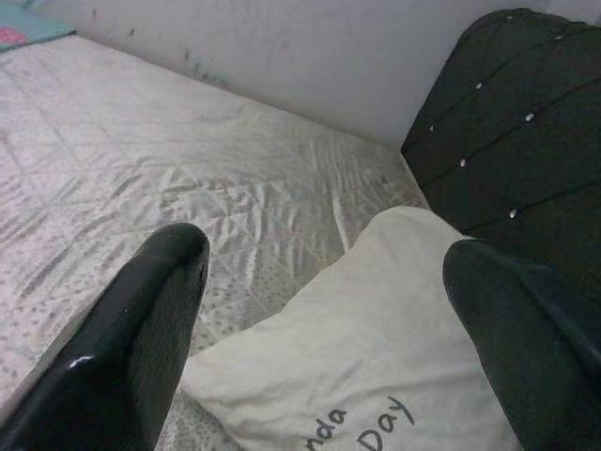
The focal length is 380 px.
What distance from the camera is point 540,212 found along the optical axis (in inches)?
30.59

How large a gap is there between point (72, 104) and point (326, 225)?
678 millimetres

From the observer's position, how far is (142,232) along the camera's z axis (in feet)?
2.172

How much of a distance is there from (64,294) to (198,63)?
1.064 meters

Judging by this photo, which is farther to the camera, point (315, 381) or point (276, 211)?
point (276, 211)

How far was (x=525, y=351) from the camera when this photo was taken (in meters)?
0.072

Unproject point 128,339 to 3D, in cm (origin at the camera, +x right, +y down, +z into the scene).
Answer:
(-2.9, 1.8, 6.1)

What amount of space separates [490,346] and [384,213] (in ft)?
2.659

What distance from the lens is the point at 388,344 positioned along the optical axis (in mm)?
446

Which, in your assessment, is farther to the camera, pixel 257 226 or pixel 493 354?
pixel 257 226

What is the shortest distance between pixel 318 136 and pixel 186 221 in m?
0.712

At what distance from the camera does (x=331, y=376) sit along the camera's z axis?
0.416 meters

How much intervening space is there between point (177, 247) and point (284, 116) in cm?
132.8

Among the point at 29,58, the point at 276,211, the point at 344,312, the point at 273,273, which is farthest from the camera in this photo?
the point at 29,58

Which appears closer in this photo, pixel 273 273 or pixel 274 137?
pixel 273 273

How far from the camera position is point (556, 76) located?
0.841 metres

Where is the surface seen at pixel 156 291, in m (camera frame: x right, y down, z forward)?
(-0.028, 0.012, 0.070)

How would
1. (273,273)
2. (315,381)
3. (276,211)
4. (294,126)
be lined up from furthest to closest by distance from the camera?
(294,126)
(276,211)
(273,273)
(315,381)

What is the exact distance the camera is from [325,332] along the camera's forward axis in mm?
455

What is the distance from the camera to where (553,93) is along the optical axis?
0.834 meters

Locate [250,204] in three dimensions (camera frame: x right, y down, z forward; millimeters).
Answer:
(-126, -51, 854)

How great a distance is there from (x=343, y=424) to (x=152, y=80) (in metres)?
1.174

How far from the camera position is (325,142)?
1.295m
